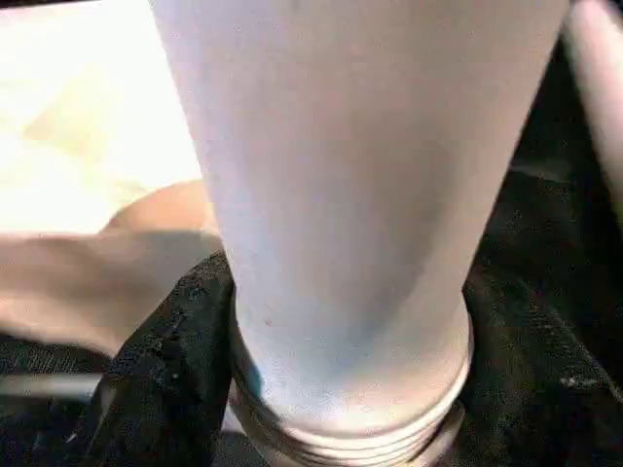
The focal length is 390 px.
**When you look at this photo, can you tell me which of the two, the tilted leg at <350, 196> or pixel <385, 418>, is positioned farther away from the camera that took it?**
pixel <385, 418>

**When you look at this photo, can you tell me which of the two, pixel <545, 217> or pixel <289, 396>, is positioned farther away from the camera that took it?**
pixel <545, 217>

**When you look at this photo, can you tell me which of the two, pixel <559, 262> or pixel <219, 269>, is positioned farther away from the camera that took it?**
pixel <559, 262>

